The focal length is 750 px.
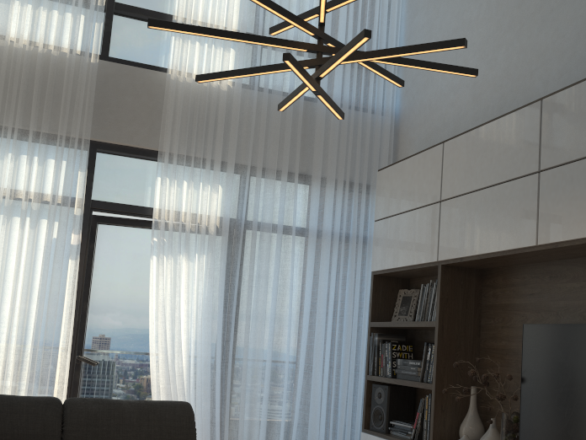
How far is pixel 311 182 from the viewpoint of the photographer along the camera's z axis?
5.97 m

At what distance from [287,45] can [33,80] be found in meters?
3.36

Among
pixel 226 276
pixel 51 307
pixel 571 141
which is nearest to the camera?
pixel 571 141

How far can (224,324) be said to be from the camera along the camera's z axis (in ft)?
18.5

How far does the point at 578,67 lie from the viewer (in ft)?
13.7

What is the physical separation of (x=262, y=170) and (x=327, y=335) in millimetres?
1388

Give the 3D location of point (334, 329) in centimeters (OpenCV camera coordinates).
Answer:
(33, 86, 588)

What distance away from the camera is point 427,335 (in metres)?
5.36

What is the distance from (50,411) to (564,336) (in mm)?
2585

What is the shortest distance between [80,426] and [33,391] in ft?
5.77

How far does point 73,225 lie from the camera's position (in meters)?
5.29

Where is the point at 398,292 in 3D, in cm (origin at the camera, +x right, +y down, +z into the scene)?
(81, 56, 567)

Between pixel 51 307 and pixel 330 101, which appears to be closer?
pixel 330 101

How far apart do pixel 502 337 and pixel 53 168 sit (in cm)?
330

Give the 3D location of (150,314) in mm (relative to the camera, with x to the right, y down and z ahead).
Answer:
(-1009, 673, 5325)

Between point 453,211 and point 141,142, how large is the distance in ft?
8.05

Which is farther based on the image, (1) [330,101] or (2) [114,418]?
(2) [114,418]

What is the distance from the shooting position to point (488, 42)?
513 centimetres

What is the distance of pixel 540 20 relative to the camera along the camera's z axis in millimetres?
4586

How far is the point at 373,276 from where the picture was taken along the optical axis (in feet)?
18.5

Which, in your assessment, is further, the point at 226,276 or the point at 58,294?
the point at 226,276

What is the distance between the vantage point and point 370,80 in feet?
20.5

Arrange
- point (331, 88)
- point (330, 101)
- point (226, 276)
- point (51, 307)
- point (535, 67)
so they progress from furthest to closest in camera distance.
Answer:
point (331, 88), point (226, 276), point (51, 307), point (535, 67), point (330, 101)
